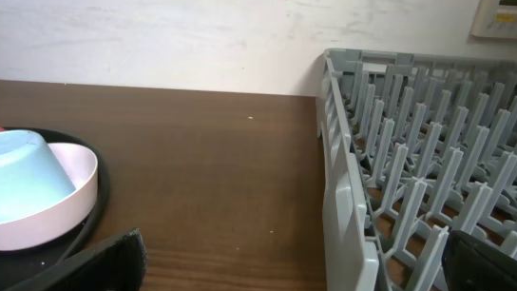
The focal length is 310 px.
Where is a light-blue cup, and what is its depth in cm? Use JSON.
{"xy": [29, 183], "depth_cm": 26.5}
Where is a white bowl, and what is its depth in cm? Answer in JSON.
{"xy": [17, 235], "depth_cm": 25.9}
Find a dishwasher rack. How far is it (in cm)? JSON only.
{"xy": [473, 157], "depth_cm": 36.9}
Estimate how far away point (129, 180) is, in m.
0.375
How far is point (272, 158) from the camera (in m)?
0.432
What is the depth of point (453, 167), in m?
0.302
